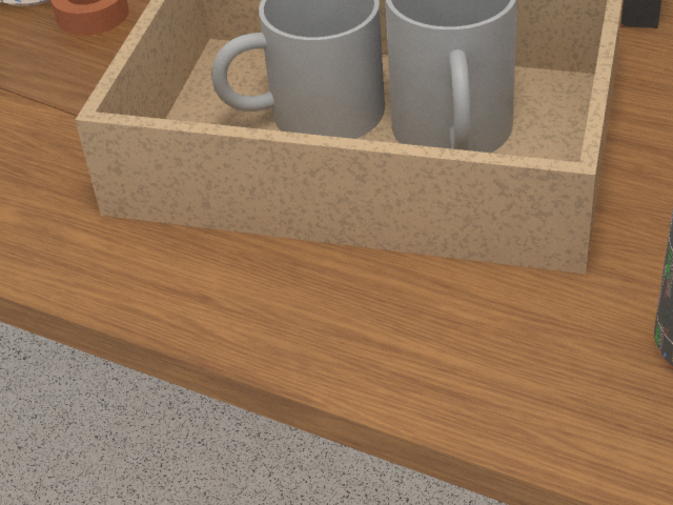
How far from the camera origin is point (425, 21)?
80.5cm

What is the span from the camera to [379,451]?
664 millimetres

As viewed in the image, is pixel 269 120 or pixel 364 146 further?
pixel 269 120

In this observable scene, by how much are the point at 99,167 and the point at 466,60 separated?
0.748 ft

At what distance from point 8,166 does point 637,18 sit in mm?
447

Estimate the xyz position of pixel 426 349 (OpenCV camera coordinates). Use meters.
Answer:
(0.049, 0.053, 0.685)

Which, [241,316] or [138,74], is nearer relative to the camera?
[241,316]

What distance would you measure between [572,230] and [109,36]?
0.41 meters

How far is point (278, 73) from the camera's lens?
2.588ft

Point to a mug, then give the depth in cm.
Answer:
[313, 67], 77.1 cm

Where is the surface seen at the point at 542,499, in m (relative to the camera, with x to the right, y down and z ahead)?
(0.103, 0.124, 0.623)

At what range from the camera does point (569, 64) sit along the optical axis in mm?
848

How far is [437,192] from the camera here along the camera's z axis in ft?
2.30

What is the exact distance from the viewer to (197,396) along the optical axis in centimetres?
185.3

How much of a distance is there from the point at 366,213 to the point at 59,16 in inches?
13.23

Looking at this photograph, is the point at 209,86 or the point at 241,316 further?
the point at 209,86

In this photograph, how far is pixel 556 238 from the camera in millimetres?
702

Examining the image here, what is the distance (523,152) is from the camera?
79.4 cm
